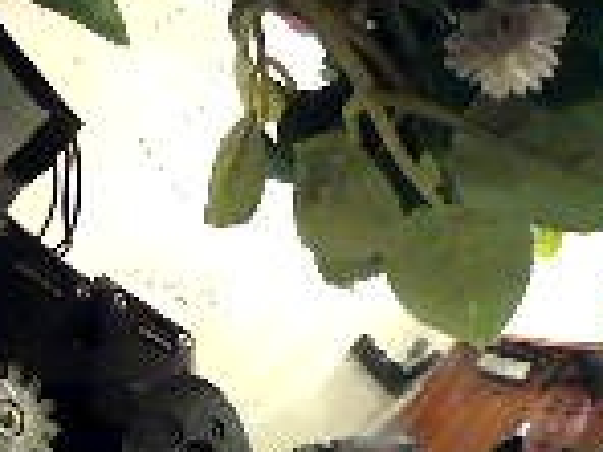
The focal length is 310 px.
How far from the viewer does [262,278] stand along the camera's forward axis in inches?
51.70

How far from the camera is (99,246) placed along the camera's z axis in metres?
1.043

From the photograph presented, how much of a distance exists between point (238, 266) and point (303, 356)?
19.58 inches

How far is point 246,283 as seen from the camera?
1283mm

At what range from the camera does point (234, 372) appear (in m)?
1.262

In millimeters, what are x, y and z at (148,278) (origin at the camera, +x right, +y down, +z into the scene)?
(-558, 232, 1121)

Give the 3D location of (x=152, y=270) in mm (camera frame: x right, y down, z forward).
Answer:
(-545, 199, 1125)

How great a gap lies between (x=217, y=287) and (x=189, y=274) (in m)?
0.122

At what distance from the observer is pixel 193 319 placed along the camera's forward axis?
1.194 metres

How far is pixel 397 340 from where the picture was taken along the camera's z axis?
5.006 ft

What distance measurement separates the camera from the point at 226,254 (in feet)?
4.105

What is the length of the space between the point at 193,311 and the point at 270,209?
514 mm

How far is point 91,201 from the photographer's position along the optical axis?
3.355 feet

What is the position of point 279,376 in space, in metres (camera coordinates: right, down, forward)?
(-0.062, 0.643, 1.330)

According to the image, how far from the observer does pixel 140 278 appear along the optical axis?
110.8 centimetres
